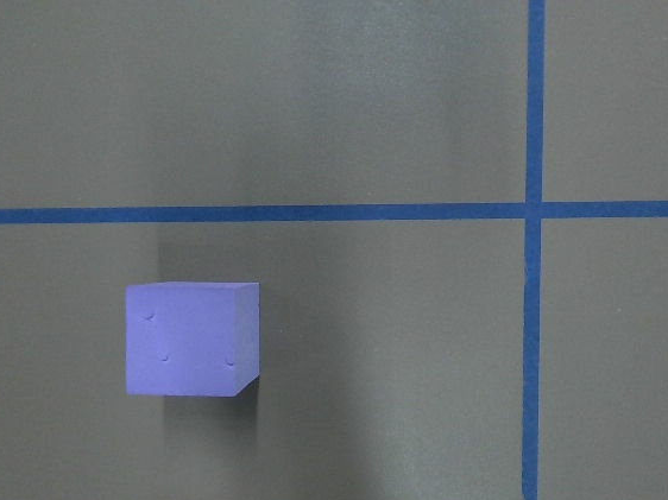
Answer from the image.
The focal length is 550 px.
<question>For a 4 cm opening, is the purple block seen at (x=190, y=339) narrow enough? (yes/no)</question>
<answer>No</answer>
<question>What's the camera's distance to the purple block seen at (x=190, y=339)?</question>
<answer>About 298 mm.</answer>
